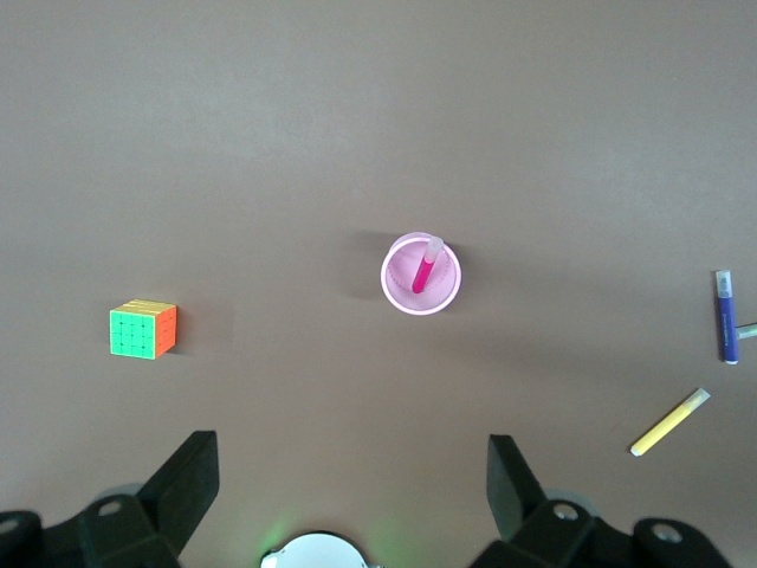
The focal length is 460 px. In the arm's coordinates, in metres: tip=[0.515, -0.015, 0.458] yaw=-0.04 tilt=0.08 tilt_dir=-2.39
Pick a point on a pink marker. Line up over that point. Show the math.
Pink marker: at (434, 243)
Spot straight below the gripper: (393, 290)
Offset right in the image: about 0.050 m
Offset up in the image: about 0.059 m
Image right, in the arm's axes = (cos(yaw), sin(yaw)) = (cos(-0.04), sin(-0.04)) = (0.999, -0.040)
Image up, in the arm's axes = (-sin(yaw), cos(yaw)) = (0.040, 0.999)
Move = offset right * image right + offset up * image up = 0.050 * (0.999, -0.040) + 0.059 * (0.040, 0.999) = (0.052, 0.057) m
New position = tip + move = (0.515, -0.015) + (0.052, 0.057) = (0.567, 0.042) m
Length of the move = sqrt(0.052^2 + 0.057^2) = 0.077 m
Lined up before moving (within 0.02 m)? 0.077 >= 0.02, so no
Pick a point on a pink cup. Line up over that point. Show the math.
Pink cup: at (400, 265)
Spot straight below the gripper: (393, 290)
Offset right in the image: about 0.009 m
Offset up in the image: about 0.027 m
Image right, in the arm's axes = (cos(yaw), sin(yaw)) = (cos(-0.04), sin(-0.04)) = (0.999, -0.040)
Image up, in the arm's axes = (-sin(yaw), cos(yaw)) = (0.040, 0.999)
Move = offset right * image right + offset up * image up = 0.009 * (0.999, -0.040) + 0.027 * (0.040, 0.999) = (0.010, 0.027) m
New position = tip + move = (0.515, -0.015) + (0.010, 0.027) = (0.525, 0.012) m
Length of the move = sqrt(0.010^2 + 0.027^2) = 0.029 m
Lined up before moving (within 0.02 m)? 0.029 >= 0.02, so no
